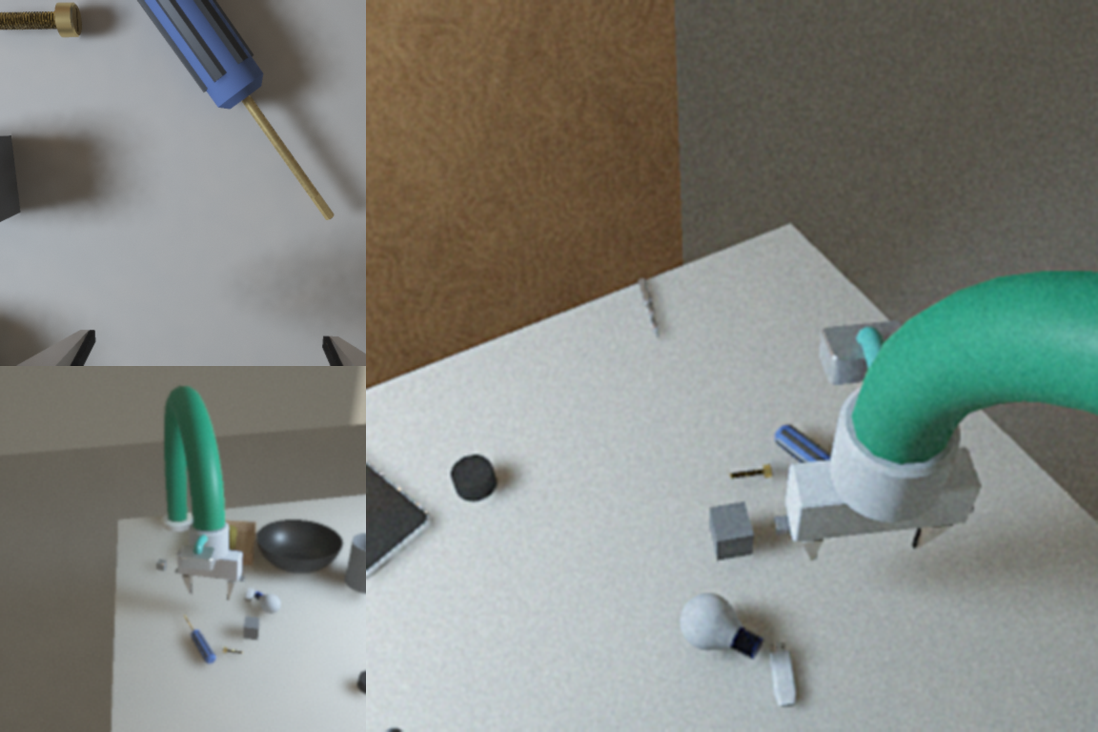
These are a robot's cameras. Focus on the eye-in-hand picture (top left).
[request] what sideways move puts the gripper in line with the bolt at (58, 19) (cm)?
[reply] 5.1 to the left
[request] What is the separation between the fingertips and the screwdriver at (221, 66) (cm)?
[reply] 8.6
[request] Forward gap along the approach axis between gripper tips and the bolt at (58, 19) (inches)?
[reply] 1.2
